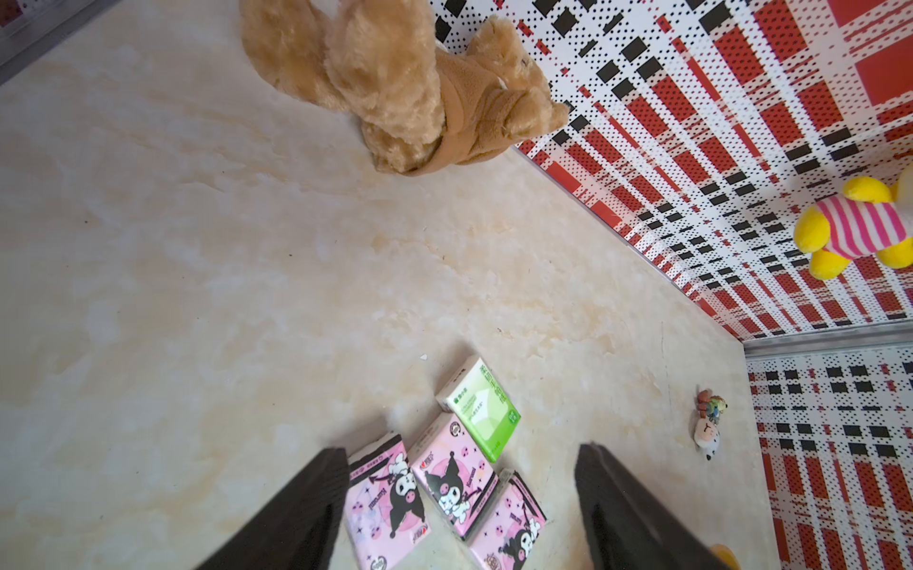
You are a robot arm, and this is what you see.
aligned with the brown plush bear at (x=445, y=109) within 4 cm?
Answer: No.
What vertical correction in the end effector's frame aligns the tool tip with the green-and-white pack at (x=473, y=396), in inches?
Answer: 5 in down.
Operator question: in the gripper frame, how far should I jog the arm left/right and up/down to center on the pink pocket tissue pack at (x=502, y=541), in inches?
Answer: 1 in to the right / 9 in down.
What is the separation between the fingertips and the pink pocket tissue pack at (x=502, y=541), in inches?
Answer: About 9 in.
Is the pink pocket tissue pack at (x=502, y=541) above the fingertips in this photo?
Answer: No.
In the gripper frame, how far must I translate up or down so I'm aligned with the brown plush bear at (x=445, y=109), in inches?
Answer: 3 in up.
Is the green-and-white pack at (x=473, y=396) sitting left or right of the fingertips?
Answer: Right.
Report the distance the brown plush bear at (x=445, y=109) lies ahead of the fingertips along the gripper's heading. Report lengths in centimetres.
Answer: About 24 cm.
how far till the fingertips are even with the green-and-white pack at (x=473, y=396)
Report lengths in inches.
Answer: About 6 in.
